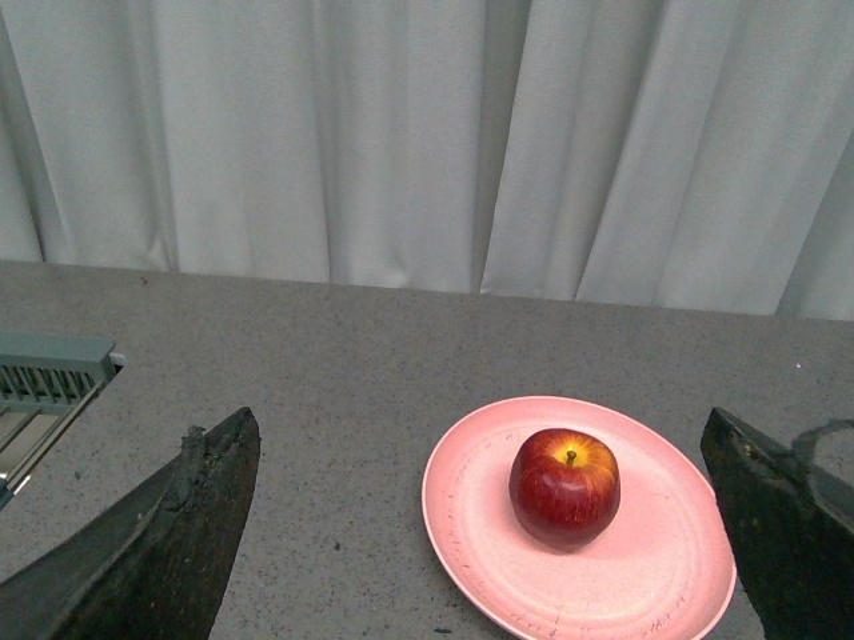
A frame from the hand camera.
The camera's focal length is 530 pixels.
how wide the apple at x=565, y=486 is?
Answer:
approx. 7.2 cm
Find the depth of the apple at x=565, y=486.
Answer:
approx. 35.2 cm
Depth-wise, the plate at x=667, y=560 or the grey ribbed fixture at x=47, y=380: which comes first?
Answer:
the plate
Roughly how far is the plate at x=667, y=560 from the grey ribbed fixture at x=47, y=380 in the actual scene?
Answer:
approx. 63.2 cm
